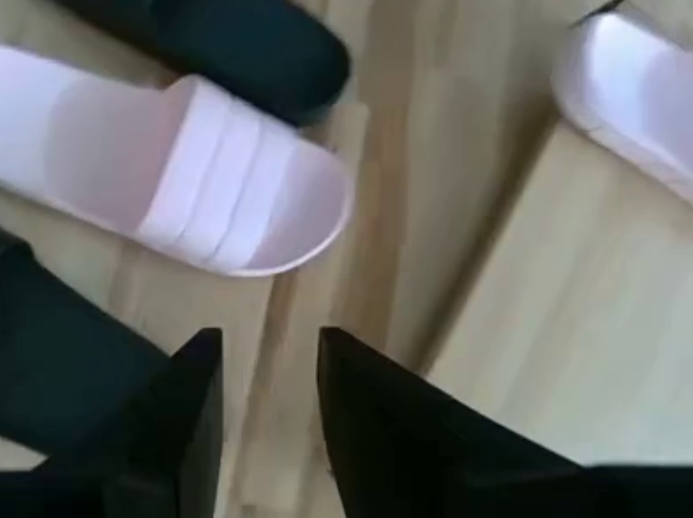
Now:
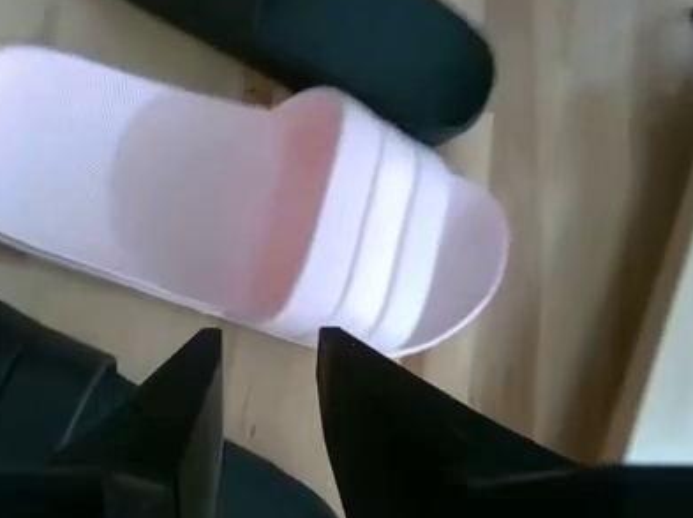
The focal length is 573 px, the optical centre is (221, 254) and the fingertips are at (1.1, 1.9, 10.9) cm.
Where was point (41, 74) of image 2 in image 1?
out of view
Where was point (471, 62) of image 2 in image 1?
[330, 56]
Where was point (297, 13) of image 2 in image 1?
[187, 23]
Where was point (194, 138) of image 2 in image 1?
[105, 109]
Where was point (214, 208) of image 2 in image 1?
[115, 157]
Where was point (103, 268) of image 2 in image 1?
[36, 192]
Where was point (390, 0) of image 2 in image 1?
[264, 12]
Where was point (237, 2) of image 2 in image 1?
[137, 16]
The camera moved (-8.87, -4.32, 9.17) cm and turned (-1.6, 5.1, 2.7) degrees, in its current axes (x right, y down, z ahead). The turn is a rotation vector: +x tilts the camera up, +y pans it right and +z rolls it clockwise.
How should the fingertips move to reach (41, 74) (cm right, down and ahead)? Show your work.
Same point in image 1: out of view, so can't triangulate
Depth by eye: about 20.6 cm
Right of the camera = (x - centre x) * depth / focal length = (41 - 221) * 20.6 / 573 = -6.5 cm
Down from the camera = (y - centre y) * depth / focal length = (74 - 254) * 20.6 / 573 = -6.5 cm
Offset = (right, down, depth) - fingertips = (-6.5, -6.5, 20.6) - (1.1, 1.9, 10.9) = (-7.6, -8.4, 9.7) cm
Would closing now pinch that exact spot? no
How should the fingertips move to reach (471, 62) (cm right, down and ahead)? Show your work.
Same point in image 1: (330, 56)
Lens distortion: small
Without the rotation = (330, 56) rotated by (1.6, -5.1, -2.7) degrees = (269, 37)
Shift in x = 269 - 471 = -202 px
Pixels from centre = 269 - 221 = 48 px
Depth = (focal length * move right - pixels from centre * move ahead) / shift = (573 * (-8.87) - 48 * 9.17) / (-202) = (-5082.51 - 440.16) / (-202) = -5522.67 / (-202) = 27.3 cm
Right of the camera = (x - centre x) * depth / focal length = (471 - 221) * 27.3 / 573 = 11.9 cm
Down from the camera = (y - centre y) * depth / focal length = (62 - 254) * 27.3 / 573 = -9.1 cm
Offset = (right, down, depth) - fingertips = (11.9, -9.1, 27.3) - (1.1, 1.9, 10.9) = (10.8, -11.0, 16.4) cm
Would closing now pinch that exact spot? no
